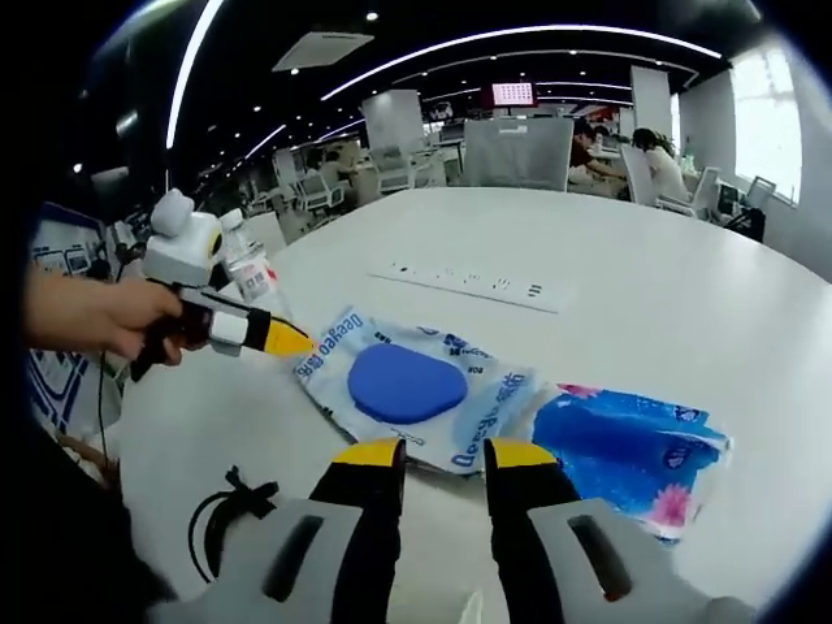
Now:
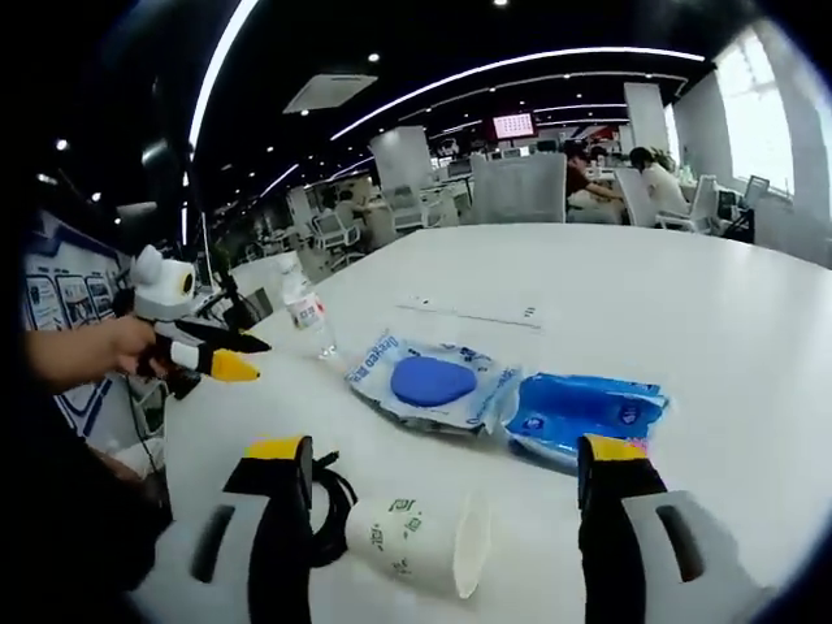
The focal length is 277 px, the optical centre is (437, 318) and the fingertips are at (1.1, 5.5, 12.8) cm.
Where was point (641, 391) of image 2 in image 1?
[694, 426]
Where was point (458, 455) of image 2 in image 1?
[437, 503]
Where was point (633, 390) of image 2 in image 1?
[688, 427]
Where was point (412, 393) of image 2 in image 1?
[376, 400]
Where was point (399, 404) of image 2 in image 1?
[358, 417]
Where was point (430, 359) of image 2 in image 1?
[405, 350]
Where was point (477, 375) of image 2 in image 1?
[468, 378]
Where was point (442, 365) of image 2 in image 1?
[420, 361]
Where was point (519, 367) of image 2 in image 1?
[529, 373]
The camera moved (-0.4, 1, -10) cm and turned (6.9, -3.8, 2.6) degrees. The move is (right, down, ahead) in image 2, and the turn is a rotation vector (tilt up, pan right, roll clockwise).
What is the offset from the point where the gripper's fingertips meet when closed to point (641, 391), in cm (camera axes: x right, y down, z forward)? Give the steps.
In image 1: (694, 426)
Lens distortion: too large to triangulate
Estimated depth ≈ 17.9 cm
Right of the camera ≈ 17.0 cm
Down from the camera ≈ 6.1 cm
Offset = (right, down, depth) - fingertips = (17.0, 6.1, 17.9) - (1.1, 5.5, 12.8) = (15.9, 0.6, 5.1) cm
Would the fingertips close on that exact spot? no
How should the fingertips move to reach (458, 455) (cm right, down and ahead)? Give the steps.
In image 1: (437, 503)
Lens distortion: too large to triangulate
Estimated depth ≈ 24.5 cm
Right of the camera ≈ 2.0 cm
Down from the camera ≈ 13.3 cm
Offset = (right, down, depth) - fingertips = (2.0, 13.3, 24.5) - (1.1, 5.5, 12.8) = (0.9, 7.8, 11.7) cm
Would the fingertips close on that exact spot? no
